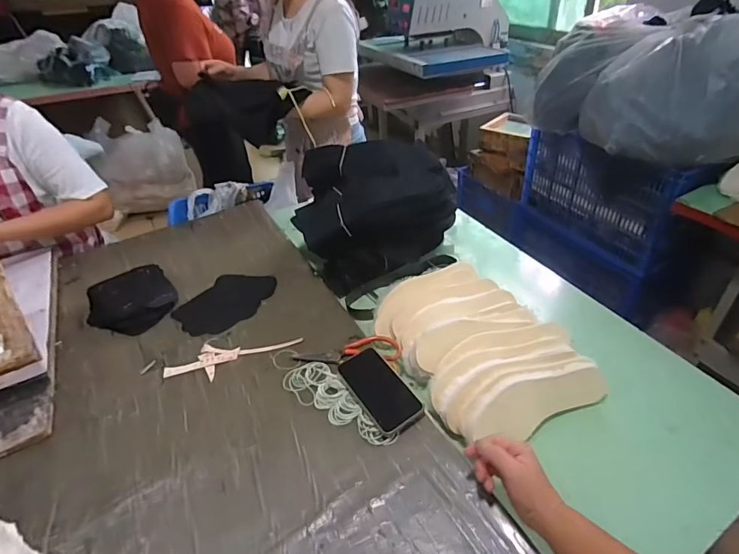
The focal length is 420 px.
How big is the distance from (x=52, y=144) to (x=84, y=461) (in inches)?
30.18

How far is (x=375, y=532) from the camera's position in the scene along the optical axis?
53.2cm

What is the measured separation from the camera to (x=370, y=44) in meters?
2.37

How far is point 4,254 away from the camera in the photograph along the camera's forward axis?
104.9cm

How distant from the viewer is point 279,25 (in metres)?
1.33

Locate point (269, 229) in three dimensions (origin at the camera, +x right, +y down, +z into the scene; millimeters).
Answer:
(-251, -121, 1115)

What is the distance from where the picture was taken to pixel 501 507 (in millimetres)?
523

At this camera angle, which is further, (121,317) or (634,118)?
(634,118)

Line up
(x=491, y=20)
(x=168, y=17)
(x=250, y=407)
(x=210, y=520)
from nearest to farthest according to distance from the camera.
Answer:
1. (x=210, y=520)
2. (x=250, y=407)
3. (x=168, y=17)
4. (x=491, y=20)

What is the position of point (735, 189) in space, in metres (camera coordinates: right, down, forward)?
(1.085, -0.260, 1.132)

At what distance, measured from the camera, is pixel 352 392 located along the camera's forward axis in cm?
68.3

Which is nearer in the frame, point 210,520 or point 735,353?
point 210,520

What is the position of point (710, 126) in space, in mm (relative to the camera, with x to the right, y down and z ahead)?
(977, -431, 1101)

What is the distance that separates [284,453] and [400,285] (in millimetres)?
389

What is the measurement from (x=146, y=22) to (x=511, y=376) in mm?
1924

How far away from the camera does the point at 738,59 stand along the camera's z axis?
1.05 metres

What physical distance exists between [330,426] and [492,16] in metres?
2.28

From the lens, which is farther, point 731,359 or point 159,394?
point 731,359

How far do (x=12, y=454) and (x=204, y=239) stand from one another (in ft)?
1.84

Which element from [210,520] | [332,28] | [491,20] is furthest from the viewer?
[491,20]

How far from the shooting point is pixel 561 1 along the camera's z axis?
222.4cm

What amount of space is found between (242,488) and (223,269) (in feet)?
1.74

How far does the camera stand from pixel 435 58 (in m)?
2.21
